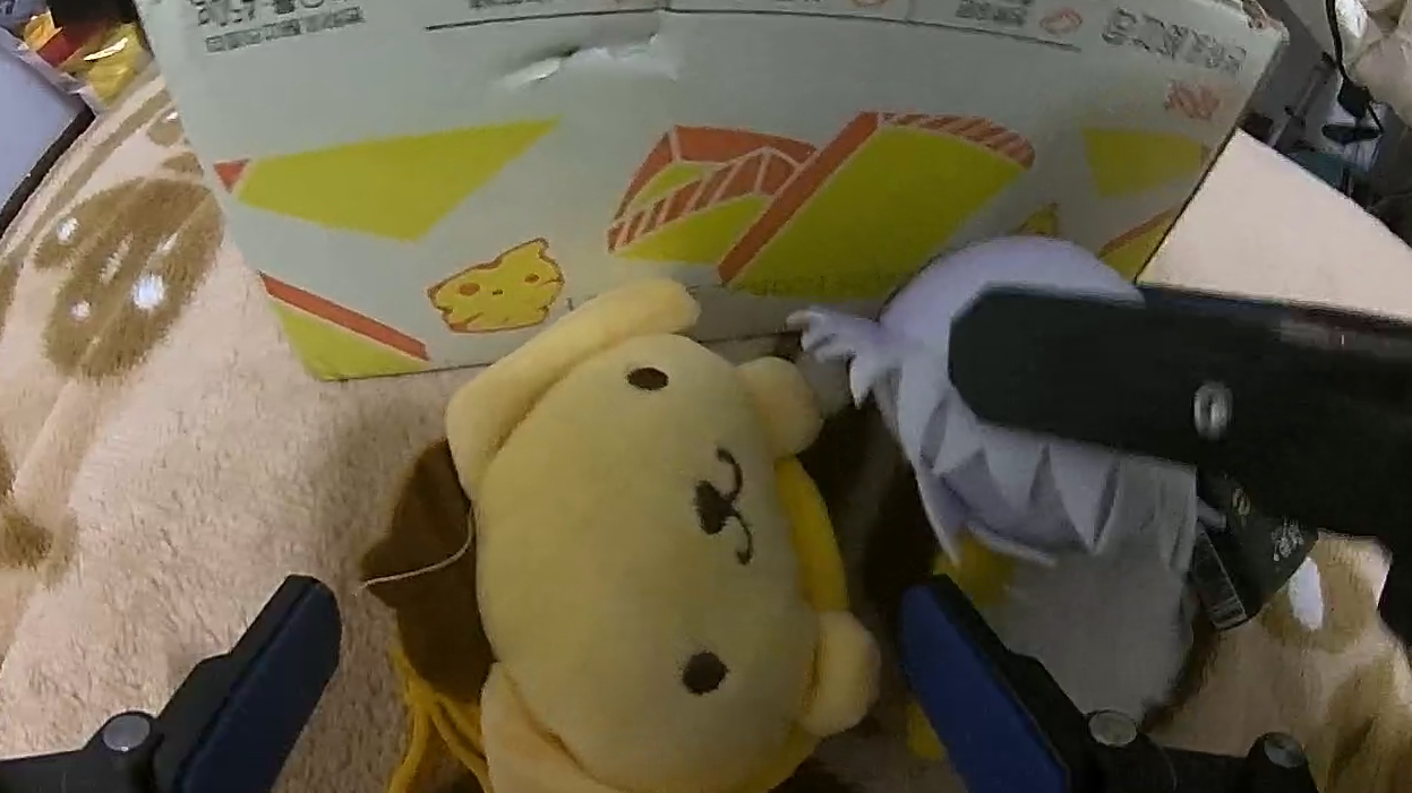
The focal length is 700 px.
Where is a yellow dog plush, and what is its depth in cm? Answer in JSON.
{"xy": [664, 553], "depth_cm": 9.7}
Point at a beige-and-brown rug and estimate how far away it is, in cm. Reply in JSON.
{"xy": [63, 440], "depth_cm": 15.9}
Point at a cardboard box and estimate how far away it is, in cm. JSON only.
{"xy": [630, 101], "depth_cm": 10.6}
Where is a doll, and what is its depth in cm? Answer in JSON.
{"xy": [1026, 440], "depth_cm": 8.3}
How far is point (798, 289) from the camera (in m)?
0.155
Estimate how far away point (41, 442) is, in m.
0.160
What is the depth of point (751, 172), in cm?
12.4
